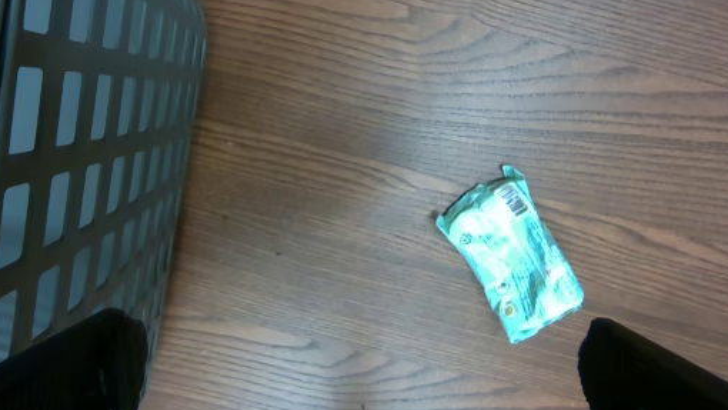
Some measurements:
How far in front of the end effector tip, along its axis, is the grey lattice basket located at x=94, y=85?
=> Approx. 9.8 cm.
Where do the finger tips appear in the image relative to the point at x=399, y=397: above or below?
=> The finger tips appear above the point at x=399, y=397 in the image.
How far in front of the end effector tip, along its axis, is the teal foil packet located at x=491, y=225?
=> Approx. 23.3 cm.
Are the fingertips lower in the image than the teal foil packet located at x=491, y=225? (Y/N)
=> Y.
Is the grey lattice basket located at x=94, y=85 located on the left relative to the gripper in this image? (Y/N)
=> Y.
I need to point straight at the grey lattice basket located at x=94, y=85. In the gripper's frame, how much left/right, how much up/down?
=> Go 9.8 cm to the left and 2.7 cm up.
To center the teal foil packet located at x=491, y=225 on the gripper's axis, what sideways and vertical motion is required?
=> To line the gripper up with the teal foil packet located at x=491, y=225 in its own frame, it should move 10.2 cm to the right and 12.0 cm down.
